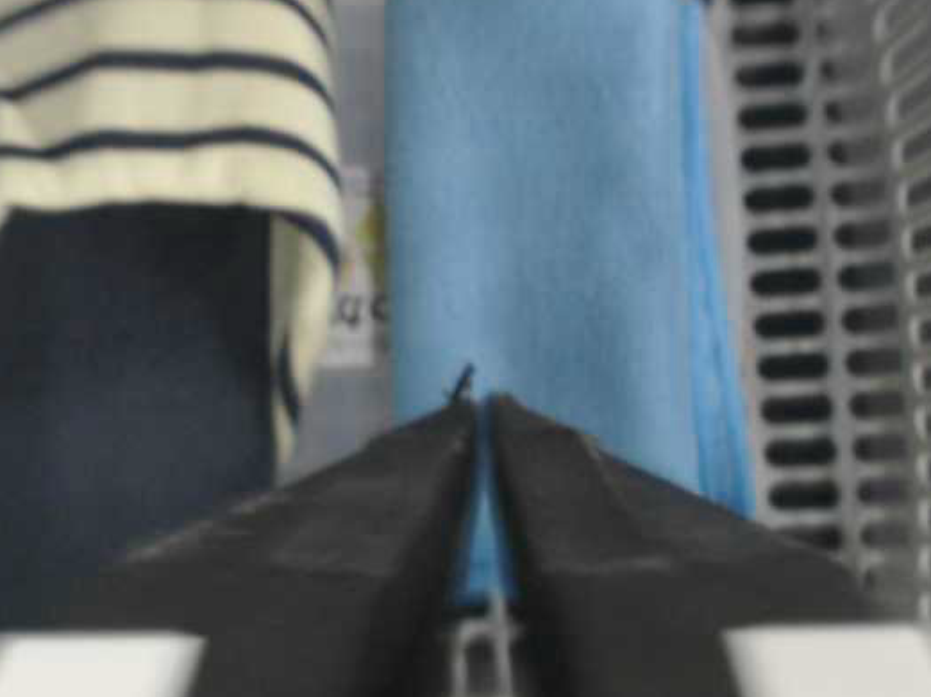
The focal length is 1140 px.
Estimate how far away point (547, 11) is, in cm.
24.7
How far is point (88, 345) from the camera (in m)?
0.295
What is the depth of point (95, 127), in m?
0.226
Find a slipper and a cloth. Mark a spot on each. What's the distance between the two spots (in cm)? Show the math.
Slipper: at (134, 165), depth ≈ 22.8 cm
Cloth: at (536, 217), depth ≈ 25.1 cm
Difference across the image ≈ 8.2 cm
Depth difference = 25.1 − 22.8 = 2.3 cm
Straight-line distance = √(difference across the image² + depth difference²) = √(8.2² + 2.3²) = 8.5 cm
